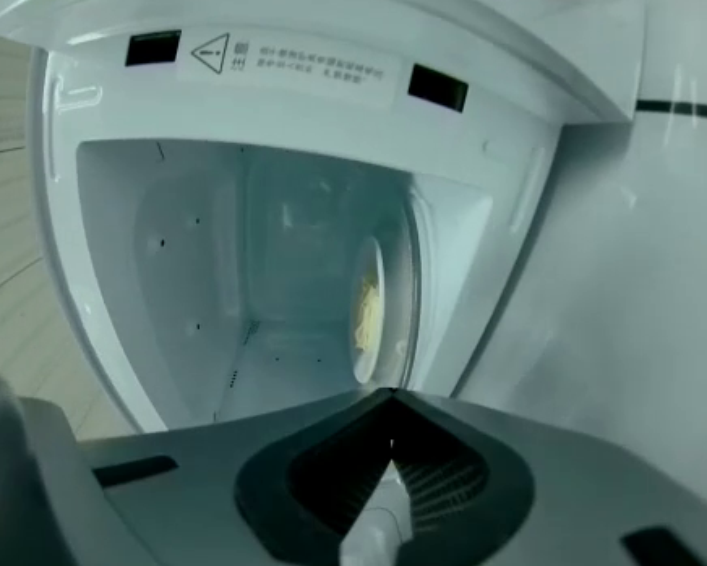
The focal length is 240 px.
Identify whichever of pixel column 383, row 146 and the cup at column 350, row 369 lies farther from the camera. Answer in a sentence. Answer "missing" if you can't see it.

missing

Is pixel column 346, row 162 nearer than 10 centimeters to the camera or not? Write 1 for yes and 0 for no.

0

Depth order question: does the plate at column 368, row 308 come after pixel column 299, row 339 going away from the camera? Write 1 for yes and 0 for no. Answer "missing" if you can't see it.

0

